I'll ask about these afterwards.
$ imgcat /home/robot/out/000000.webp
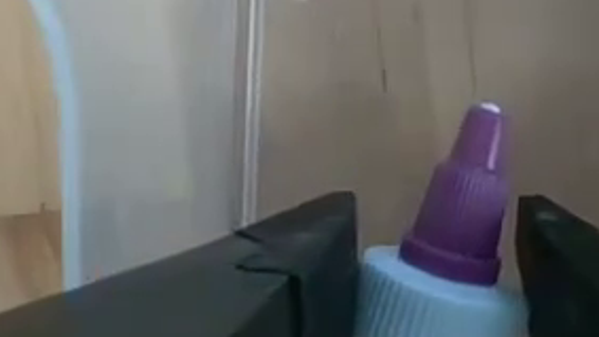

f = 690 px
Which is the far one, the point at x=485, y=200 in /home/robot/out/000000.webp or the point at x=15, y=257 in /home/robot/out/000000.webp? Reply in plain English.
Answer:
Of the point at x=485, y=200 in /home/robot/out/000000.webp and the point at x=15, y=257 in /home/robot/out/000000.webp, the one sitting further away is the point at x=15, y=257 in /home/robot/out/000000.webp.
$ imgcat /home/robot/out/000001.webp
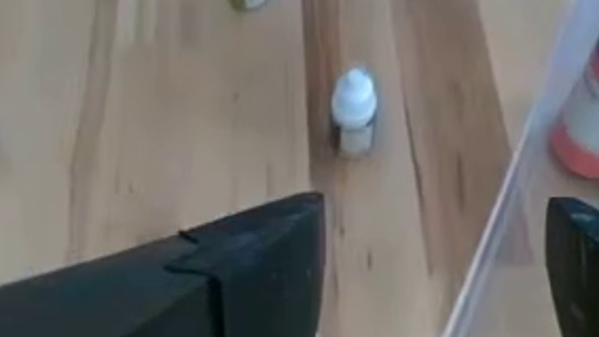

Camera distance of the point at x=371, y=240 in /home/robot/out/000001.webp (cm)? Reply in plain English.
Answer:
Judging by eye, the point at x=371, y=240 in /home/robot/out/000001.webp is 27.3cm from the camera.
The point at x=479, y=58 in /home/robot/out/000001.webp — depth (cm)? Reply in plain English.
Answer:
The z-distance from the camera to the point at x=479, y=58 in /home/robot/out/000001.webp is 31.1cm.
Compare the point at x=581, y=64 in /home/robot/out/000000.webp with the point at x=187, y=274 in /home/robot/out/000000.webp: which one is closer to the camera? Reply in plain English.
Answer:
Of the point at x=581, y=64 in /home/robot/out/000000.webp and the point at x=187, y=274 in /home/robot/out/000000.webp, the lower depth value goes to the point at x=187, y=274 in /home/robot/out/000000.webp.
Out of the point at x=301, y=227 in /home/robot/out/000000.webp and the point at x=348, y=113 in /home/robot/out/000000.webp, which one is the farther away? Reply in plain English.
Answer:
Out of the point at x=301, y=227 in /home/robot/out/000000.webp and the point at x=348, y=113 in /home/robot/out/000000.webp, the one further from the camera is the point at x=348, y=113 in /home/robot/out/000000.webp.
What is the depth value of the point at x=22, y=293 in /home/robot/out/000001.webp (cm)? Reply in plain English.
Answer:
The point at x=22, y=293 in /home/robot/out/000001.webp lies at roughly 6.4cm from the camera.
